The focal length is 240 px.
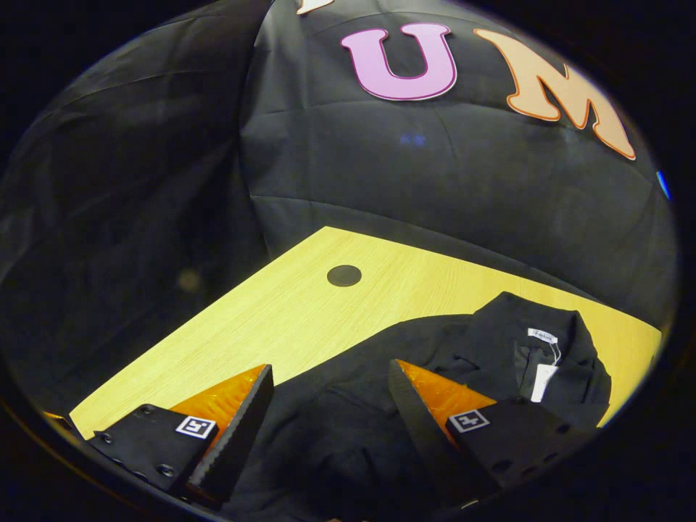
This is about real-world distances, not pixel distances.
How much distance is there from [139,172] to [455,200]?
0.780 m

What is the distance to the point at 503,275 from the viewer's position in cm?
32.2

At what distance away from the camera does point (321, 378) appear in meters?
0.185

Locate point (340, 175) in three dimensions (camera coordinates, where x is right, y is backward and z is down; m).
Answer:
(-0.015, -0.595, -0.256)

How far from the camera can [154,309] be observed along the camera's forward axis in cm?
52.5

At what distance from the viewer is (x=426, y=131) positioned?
429 millimetres

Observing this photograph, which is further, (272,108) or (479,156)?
(272,108)

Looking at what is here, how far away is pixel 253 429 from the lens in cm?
7.8

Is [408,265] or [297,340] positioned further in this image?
[408,265]

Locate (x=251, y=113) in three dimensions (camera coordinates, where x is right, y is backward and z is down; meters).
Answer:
(-0.299, -0.604, -0.570)

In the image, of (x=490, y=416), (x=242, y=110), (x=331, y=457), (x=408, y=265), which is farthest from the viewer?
(x=242, y=110)

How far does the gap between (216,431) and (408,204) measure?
572mm

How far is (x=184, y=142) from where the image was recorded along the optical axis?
1.578 ft

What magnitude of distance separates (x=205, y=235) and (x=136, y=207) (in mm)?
267

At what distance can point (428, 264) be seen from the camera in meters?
0.346

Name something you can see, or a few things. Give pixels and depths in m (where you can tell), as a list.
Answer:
- garment (482, 349): 0.200 m
- white label (543, 336)
- table (301, 312): 0.259 m

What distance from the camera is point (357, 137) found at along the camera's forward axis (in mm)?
510

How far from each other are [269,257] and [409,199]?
63.6 centimetres
